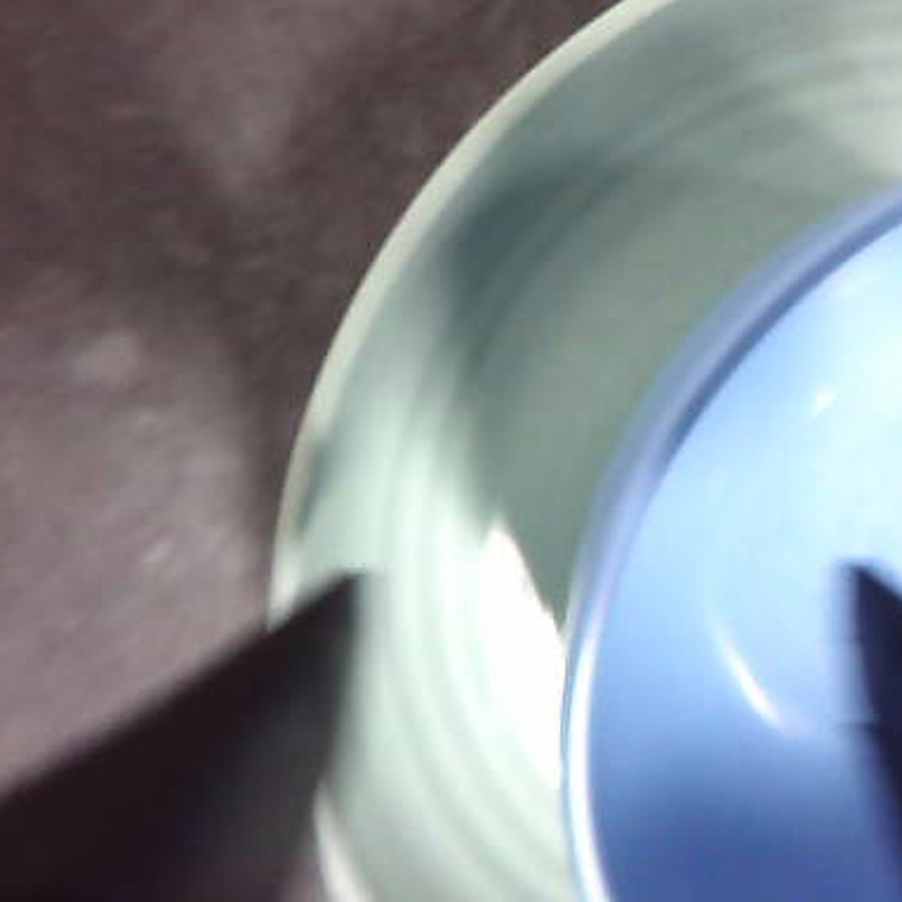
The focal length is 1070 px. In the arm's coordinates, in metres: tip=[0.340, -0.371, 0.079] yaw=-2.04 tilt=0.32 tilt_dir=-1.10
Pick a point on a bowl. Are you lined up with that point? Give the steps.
Bowl: at (865, 41)
Going straight down, the gripper lands at: (617, 595)
Offset right in the image ≈ 0.044 m
Offset up in the image ≈ 0.068 m
Image right, in the arm's axes = (cos(yaw), sin(yaw)) = (cos(-2.04), sin(-2.04)) = (-0.452, -0.892)
Image up, in the arm's axes = (-sin(yaw), cos(yaw)) = (0.892, -0.452)
Move = offset right × image right + offset up × image up = 0.044 × (-0.452, -0.892) + 0.068 × (0.892, -0.452) = (0.041, -0.070) m
Goal = tip + move = (0.340, -0.371) + (0.041, -0.070) = (0.381, -0.441) m
Distance to move = √(0.041² + (-0.070)²) = 0.081 m
Lined up (within 0.02 m)? 0.081 ≥ 0.02, so no
